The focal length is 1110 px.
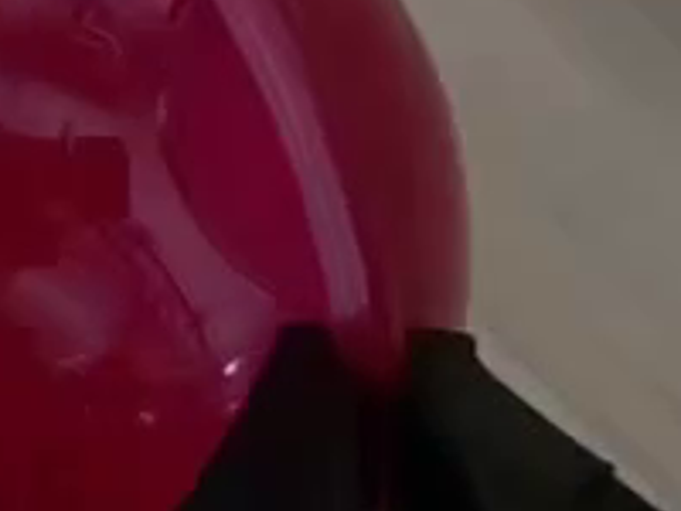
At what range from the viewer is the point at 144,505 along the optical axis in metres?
0.151

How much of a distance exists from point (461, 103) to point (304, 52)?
4.92 inches

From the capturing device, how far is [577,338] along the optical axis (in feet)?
0.746

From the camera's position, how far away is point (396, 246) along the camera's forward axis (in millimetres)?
103

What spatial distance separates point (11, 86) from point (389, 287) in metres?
0.081

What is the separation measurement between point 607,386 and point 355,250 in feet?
0.477

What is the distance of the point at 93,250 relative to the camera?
0.527 ft

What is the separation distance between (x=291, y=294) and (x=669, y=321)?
9.6 centimetres

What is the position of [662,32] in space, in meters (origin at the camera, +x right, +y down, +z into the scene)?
(0.054, -0.038, 0.186)

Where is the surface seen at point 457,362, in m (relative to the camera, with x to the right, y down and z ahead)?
(0.010, 0.009, 0.096)

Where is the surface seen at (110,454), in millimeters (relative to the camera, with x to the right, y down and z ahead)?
(-32, 28, 156)

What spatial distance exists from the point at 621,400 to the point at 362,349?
5.73 inches

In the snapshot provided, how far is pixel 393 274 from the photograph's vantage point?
10.1 centimetres

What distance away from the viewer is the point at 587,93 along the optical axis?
0.657 ft

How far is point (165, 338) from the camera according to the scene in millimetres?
157

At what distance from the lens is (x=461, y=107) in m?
0.217

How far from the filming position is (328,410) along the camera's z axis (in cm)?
8.5
